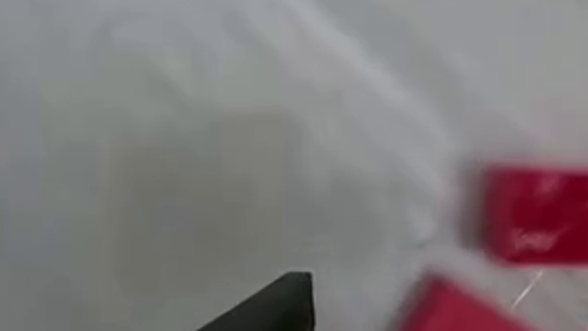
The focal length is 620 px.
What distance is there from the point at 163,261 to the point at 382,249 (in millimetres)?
70

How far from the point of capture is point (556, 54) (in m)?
0.21

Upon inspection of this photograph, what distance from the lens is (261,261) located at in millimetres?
204

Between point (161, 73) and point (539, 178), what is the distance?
0.12 m

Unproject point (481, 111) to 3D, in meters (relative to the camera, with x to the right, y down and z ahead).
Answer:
(0.065, -0.019, 0.208)

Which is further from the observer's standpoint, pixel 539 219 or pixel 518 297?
pixel 518 297

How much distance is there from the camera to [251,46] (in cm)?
20.3

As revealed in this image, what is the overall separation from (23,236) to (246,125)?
7.4cm

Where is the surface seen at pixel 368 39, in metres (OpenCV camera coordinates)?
(0.025, -0.042, 0.205)

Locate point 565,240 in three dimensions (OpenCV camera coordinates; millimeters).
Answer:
(88, 24, 189)

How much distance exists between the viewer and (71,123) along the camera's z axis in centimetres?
20.0

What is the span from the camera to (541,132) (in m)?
0.21

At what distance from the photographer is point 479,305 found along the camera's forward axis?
196 mm

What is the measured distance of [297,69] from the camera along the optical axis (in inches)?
8.03

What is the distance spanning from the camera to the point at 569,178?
0.623ft

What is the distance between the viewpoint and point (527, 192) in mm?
190

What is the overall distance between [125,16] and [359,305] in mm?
117

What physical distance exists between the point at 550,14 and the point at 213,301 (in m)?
0.15

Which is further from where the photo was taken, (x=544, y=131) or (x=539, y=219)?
(x=544, y=131)

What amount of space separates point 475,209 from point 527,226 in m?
0.02
